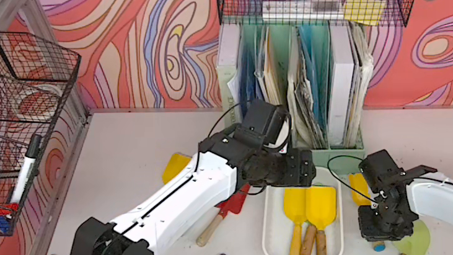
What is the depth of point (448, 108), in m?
1.27
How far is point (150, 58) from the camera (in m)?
1.15
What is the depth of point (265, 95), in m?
0.99
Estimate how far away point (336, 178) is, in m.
0.85
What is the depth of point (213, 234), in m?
0.98
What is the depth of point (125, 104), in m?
1.26
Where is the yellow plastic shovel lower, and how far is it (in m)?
(359, 193), 0.827 m
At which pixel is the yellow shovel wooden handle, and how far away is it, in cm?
(321, 242), 95.8 cm
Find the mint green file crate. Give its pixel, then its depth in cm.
(312, 68), 98.1 cm
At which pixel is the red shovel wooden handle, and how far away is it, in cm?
(235, 205), 103.1 cm
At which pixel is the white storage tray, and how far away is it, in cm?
(276, 226), 100.1 cm
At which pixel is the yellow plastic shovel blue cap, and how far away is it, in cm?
(176, 164), 109.1 cm
